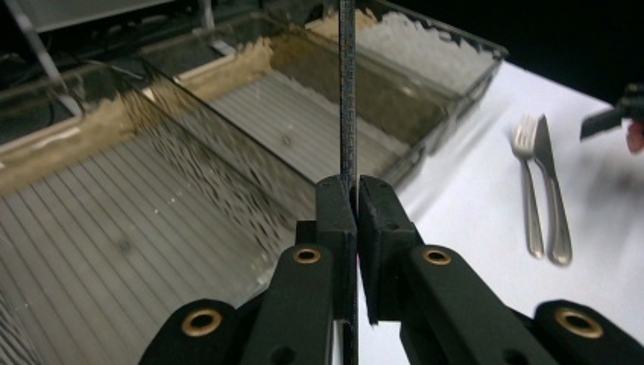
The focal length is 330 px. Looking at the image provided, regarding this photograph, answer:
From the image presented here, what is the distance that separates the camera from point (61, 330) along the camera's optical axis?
0.717ft

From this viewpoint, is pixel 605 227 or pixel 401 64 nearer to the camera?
pixel 605 227

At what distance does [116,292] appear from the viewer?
0.237 meters

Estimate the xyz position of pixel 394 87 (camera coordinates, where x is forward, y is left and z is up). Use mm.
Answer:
(324, -71, 94)

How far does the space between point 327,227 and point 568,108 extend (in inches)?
20.46

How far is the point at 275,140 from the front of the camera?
0.361 m

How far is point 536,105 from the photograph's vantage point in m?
0.453

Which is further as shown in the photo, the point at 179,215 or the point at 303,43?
the point at 303,43

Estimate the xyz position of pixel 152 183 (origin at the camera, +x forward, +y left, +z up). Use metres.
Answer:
(0.302, 0.156, 0.000)

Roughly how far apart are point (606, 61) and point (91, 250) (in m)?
0.789

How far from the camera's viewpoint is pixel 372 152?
0.358 m

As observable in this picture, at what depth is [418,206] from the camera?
1.049ft

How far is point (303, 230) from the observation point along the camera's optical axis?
89 mm

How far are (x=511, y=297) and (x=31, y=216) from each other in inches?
15.74

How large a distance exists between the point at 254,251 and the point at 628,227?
36.7 centimetres

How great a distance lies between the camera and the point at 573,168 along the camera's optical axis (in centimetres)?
37.7
